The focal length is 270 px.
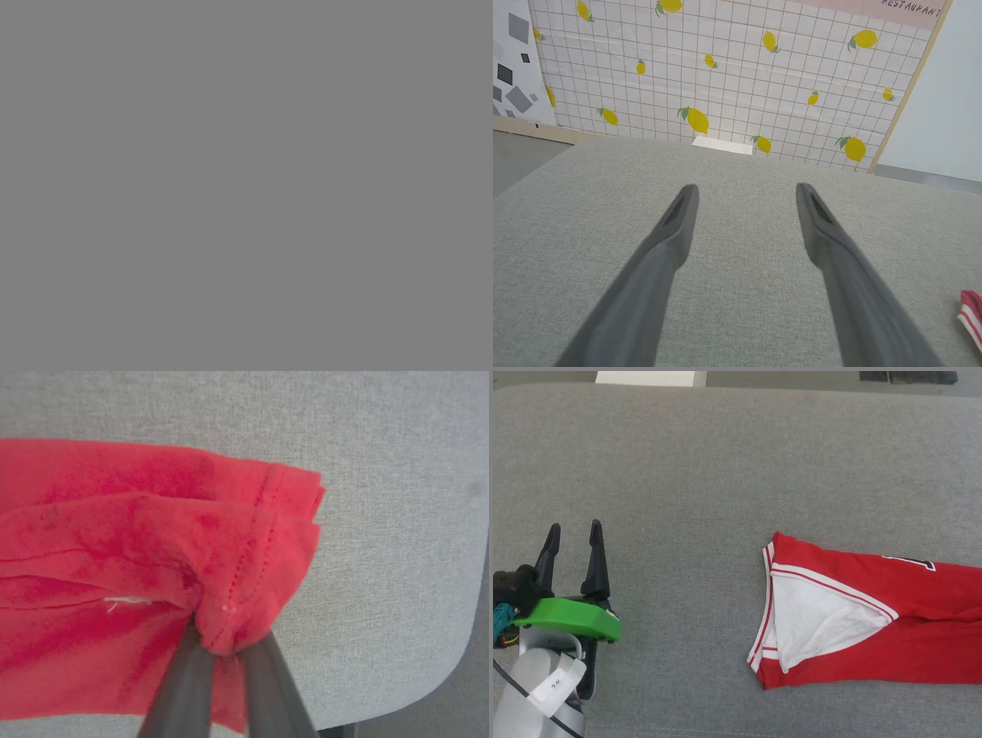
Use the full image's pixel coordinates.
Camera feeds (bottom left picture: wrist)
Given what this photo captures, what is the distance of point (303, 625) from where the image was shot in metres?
0.166

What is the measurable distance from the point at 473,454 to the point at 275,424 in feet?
0.499

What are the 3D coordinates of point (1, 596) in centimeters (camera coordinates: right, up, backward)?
(-10.4, -1.8, -10.2)

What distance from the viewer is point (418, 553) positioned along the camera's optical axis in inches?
7.52

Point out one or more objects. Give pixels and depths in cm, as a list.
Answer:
- desk (400, 525): 17.8 cm

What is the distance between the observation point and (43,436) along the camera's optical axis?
0.337ft

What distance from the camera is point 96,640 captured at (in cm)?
11.2

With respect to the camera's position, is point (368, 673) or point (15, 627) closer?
point (15, 627)

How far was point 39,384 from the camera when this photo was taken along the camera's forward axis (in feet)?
0.327

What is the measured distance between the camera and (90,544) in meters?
0.104

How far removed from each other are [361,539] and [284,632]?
73 millimetres

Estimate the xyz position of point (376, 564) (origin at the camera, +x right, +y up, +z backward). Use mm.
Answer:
(84, -6, -178)

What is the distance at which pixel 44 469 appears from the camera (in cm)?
9.9

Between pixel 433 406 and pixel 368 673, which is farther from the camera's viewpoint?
pixel 368 673

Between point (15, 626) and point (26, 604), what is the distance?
13mm

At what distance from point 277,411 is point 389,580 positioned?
129 millimetres

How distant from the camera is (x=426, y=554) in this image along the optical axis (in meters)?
0.195
